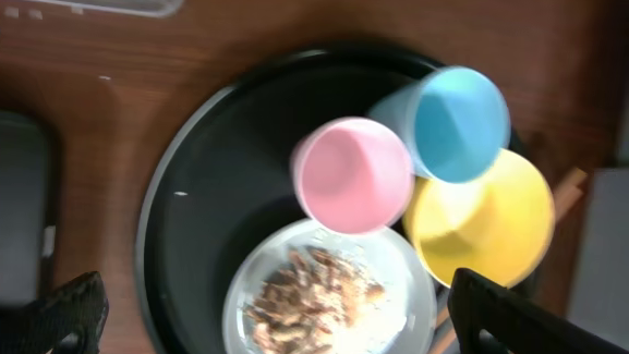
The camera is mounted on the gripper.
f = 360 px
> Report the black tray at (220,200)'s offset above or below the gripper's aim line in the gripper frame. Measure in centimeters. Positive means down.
9.0
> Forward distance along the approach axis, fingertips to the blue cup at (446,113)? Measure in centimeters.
18.1
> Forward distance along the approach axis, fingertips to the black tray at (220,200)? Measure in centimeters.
18.9
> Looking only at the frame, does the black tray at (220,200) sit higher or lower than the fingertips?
higher
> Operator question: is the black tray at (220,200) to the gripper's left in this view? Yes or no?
yes
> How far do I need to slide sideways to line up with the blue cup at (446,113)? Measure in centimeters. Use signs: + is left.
-12.2
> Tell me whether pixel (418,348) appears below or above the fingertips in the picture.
below
